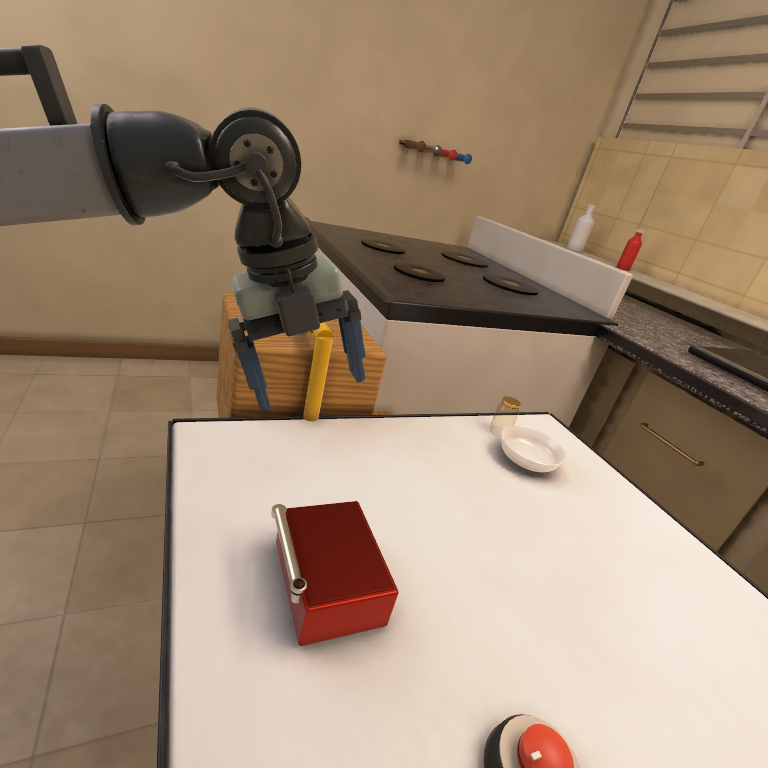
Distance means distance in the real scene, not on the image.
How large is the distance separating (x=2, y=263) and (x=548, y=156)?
3.13 m

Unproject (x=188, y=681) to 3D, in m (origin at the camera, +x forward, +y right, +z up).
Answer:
(0.528, -0.229, -0.349)

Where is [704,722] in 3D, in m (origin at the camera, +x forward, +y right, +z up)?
(0.624, 0.444, -0.469)

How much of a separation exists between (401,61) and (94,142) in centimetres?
256.0

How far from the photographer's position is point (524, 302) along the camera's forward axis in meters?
1.85

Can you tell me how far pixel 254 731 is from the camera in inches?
19.66

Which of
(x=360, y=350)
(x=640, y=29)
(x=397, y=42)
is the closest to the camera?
(x=360, y=350)

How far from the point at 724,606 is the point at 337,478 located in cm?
75.7

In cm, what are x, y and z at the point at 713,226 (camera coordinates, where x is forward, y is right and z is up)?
(227.4, 166.3, 79.5)

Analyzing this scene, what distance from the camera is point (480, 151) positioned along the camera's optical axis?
2740mm

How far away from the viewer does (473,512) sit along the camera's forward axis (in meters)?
0.91

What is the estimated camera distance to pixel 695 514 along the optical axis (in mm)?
1703

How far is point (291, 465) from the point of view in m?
0.91

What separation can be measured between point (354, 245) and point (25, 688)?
1.87 meters

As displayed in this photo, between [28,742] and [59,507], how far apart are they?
2.481ft

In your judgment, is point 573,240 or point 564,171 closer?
point 573,240

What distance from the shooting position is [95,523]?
5.099ft

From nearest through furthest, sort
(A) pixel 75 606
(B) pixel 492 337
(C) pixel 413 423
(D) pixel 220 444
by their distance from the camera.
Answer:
(D) pixel 220 444 < (C) pixel 413 423 < (A) pixel 75 606 < (B) pixel 492 337

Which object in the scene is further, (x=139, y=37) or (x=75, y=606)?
(x=139, y=37)

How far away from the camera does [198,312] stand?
8.564 feet

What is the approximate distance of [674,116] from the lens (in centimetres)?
253.0

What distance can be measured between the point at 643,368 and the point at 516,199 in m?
1.58

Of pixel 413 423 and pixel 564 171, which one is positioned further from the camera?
pixel 564 171
